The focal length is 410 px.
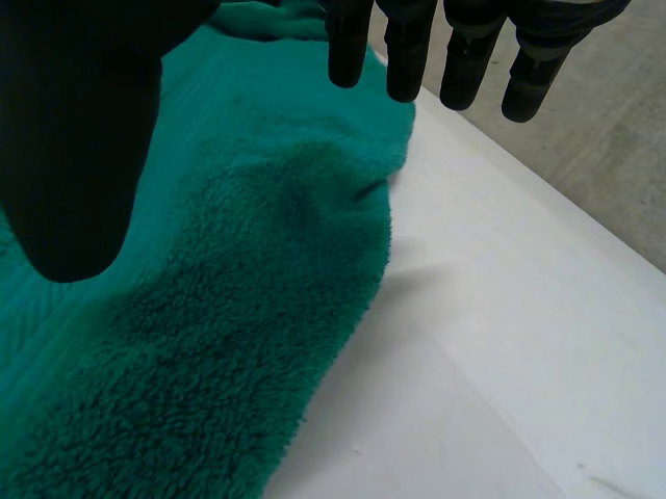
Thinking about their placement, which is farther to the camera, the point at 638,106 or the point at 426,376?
the point at 638,106

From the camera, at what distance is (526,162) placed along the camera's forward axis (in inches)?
26.59

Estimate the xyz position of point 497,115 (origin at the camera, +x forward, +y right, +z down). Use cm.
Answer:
(69.9, 28.9, -22.4)

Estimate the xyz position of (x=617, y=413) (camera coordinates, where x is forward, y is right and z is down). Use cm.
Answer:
(22.7, 16.1, 9.4)

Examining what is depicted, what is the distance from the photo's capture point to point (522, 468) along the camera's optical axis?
16.8 cm

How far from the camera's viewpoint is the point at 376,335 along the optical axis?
191mm

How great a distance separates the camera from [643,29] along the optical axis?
0.552m

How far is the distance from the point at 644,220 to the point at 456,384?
0.554 metres

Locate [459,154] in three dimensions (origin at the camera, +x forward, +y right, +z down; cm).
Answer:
(49.8, 15.8, -11.2)

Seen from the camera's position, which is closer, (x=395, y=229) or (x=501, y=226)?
(x=395, y=229)

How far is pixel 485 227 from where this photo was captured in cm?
34.9

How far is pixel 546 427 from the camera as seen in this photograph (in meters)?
0.192

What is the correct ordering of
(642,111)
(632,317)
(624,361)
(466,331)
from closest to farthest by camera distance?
(466,331) → (624,361) → (632,317) → (642,111)

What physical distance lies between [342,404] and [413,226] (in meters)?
0.162

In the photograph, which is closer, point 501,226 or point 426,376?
point 426,376

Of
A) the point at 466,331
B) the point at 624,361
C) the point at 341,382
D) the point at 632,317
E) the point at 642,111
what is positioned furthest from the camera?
the point at 642,111

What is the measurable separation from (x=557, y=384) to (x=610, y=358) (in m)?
0.081

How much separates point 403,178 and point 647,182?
0.439 m

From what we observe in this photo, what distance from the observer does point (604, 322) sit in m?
0.313

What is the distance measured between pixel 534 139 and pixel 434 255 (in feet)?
1.660

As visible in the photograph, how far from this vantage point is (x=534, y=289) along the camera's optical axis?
30.0cm

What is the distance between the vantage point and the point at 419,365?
18.8cm

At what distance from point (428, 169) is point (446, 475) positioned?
295 millimetres
